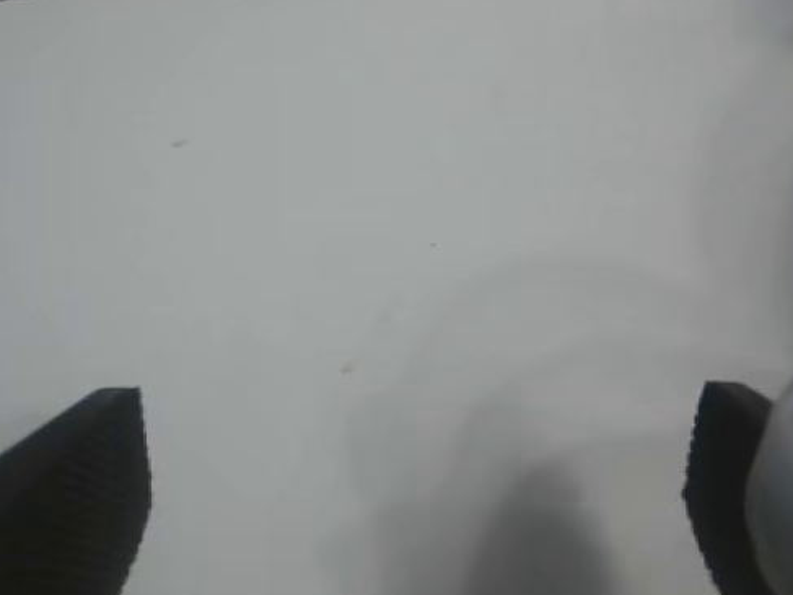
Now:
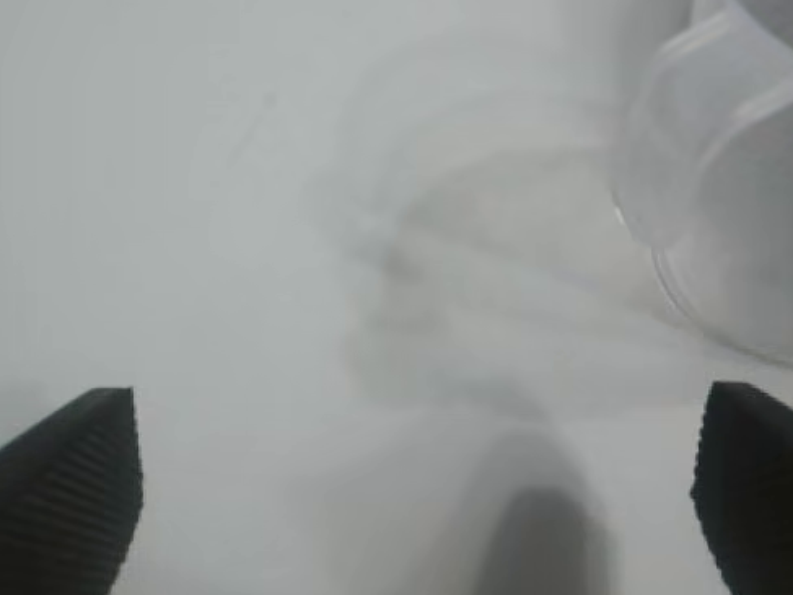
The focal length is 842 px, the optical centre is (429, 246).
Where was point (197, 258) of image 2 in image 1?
out of view
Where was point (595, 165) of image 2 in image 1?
hidden
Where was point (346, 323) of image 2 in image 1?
out of view
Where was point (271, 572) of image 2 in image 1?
out of view
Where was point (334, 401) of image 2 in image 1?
out of view
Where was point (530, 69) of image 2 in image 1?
[664, 336]
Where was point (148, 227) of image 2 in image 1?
[193, 560]
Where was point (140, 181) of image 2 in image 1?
[184, 489]
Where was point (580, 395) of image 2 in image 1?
out of view
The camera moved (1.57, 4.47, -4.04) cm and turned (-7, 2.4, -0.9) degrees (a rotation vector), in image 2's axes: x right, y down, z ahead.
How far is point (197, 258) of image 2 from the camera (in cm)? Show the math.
In image 1: out of view, so can't triangulate
Estimated depth ≈ 20.2 cm
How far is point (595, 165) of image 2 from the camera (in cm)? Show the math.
In image 1: hidden, so can't triangulate
Estimated depth ≈ 20.5 cm
